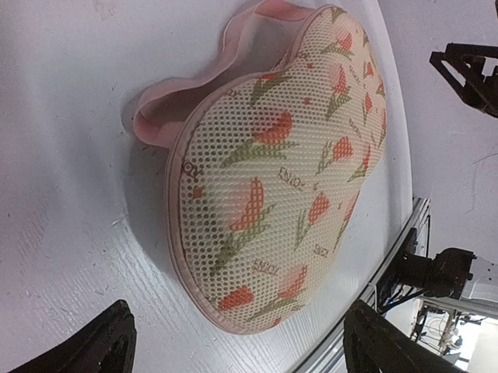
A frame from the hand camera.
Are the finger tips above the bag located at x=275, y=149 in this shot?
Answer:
No.
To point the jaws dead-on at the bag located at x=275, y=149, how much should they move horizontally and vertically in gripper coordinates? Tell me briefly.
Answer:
It's 0.8 inches to the right and 1.6 inches up.
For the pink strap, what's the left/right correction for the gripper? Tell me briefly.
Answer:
For the pink strap: 1.8 inches to the left.
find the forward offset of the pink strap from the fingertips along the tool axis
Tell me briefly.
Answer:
Around 3.2 inches to go.
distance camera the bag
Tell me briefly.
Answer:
It's 5.8 inches away.
